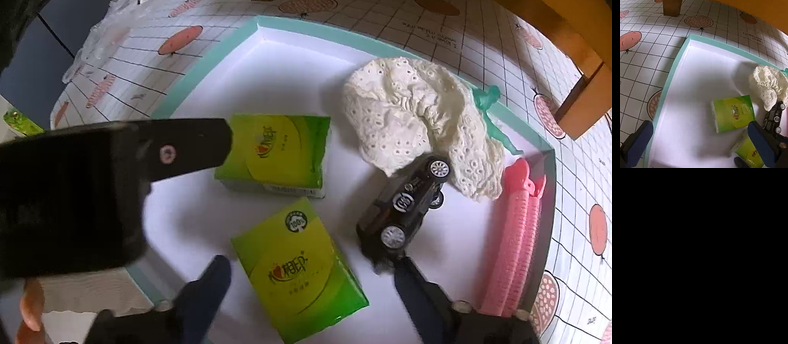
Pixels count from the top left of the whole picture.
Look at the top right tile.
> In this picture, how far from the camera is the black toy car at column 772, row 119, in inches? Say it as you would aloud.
six inches
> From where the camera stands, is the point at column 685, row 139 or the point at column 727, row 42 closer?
the point at column 685, row 139
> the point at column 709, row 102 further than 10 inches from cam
nope
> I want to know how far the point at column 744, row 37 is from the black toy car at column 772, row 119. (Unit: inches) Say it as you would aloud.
eight inches
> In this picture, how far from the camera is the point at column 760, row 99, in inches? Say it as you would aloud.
eight inches
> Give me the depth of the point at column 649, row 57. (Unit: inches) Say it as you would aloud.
seven inches
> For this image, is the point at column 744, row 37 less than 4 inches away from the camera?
nope
